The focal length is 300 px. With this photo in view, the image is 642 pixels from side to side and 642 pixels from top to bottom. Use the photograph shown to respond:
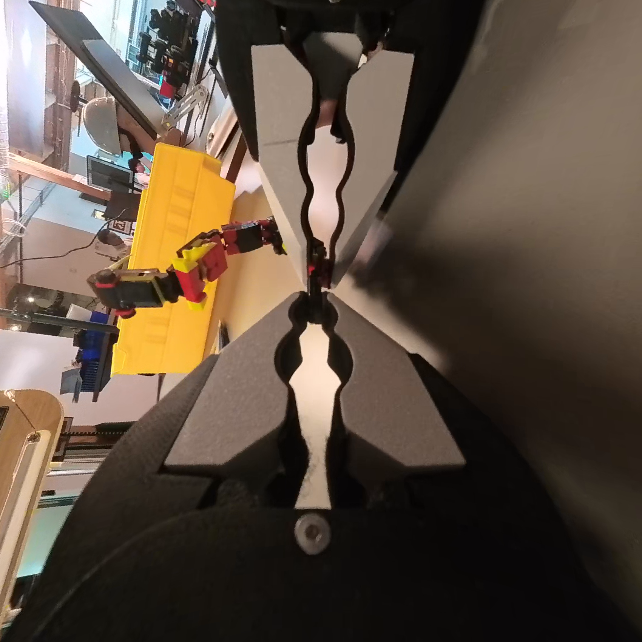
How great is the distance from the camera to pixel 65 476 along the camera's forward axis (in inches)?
128.03

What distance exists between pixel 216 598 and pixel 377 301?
125mm

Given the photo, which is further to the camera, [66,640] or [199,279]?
[199,279]

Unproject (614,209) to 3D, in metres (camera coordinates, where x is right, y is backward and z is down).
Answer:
(0.076, -0.081, -0.029)

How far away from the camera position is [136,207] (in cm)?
206.3

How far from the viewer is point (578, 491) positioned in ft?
0.246

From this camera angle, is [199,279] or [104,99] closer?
[199,279]

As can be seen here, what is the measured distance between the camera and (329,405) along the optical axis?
16.3 cm

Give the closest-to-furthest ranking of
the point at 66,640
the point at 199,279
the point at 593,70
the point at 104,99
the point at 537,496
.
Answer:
the point at 66,640 → the point at 537,496 → the point at 593,70 → the point at 199,279 → the point at 104,99

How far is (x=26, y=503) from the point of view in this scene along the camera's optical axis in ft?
1.097

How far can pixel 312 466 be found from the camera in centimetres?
16.5

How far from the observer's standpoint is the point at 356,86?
0.412ft

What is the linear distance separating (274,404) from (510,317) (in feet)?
0.254

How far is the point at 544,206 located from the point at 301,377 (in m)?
0.146

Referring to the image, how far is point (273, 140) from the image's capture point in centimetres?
13.4

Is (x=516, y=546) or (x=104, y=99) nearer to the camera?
(x=516, y=546)

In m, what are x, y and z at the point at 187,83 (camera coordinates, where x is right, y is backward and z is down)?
(-0.855, -1.959, -1.516)

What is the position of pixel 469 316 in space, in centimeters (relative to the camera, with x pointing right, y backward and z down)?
(5.2, -10.8, -0.2)

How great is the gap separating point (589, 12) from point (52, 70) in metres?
7.223

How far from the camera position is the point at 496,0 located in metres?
0.127

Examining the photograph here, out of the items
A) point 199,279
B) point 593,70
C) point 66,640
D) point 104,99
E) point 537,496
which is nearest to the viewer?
point 66,640

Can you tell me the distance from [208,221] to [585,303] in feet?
1.342

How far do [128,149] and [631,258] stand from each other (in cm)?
186.9
